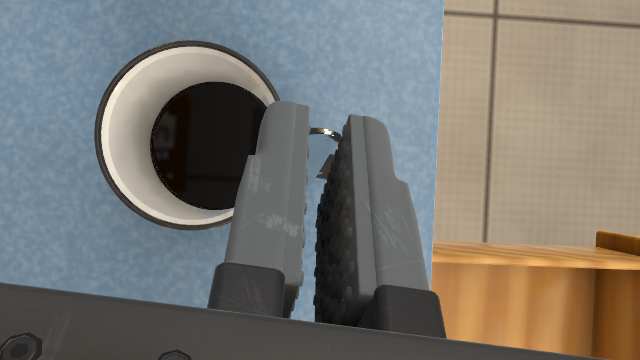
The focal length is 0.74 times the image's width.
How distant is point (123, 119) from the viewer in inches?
11.84

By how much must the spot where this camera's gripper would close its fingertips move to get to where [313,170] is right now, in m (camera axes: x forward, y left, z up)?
(0.015, 0.000, -0.002)

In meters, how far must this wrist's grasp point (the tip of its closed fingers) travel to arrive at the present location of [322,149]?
0.005

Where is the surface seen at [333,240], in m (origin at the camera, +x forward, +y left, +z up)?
(0.109, -0.003, -0.014)

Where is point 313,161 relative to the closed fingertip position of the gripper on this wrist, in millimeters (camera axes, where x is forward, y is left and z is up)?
(9, 0, 1)

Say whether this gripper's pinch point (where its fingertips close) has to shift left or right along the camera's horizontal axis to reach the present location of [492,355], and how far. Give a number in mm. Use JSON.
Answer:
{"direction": "right", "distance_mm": 27}

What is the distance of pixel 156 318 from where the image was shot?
0.063 m

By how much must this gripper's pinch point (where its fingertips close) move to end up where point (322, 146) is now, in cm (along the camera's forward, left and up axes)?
(-0.3, -0.2, 0.4)

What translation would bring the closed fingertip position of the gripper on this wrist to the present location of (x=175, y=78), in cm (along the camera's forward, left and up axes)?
(19.9, 9.8, 6.5)

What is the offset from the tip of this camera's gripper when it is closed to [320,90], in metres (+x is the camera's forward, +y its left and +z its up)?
(0.251, -0.002, 0.067)

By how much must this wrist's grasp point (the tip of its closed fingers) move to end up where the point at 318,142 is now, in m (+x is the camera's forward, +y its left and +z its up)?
(-0.006, -0.001, 0.005)

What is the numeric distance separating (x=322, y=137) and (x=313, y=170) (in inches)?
1.08

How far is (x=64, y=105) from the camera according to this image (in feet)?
1.213

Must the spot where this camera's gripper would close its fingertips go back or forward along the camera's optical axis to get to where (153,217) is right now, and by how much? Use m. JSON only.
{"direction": "forward", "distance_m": 0.145}

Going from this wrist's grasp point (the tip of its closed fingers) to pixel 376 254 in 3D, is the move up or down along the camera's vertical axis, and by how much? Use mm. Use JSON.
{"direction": "down", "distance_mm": 18}

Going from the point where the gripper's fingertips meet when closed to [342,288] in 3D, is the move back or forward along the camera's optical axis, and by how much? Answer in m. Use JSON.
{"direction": "back", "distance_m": 0.040}

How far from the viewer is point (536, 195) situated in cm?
115.6

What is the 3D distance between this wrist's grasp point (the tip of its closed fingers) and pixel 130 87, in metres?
0.200
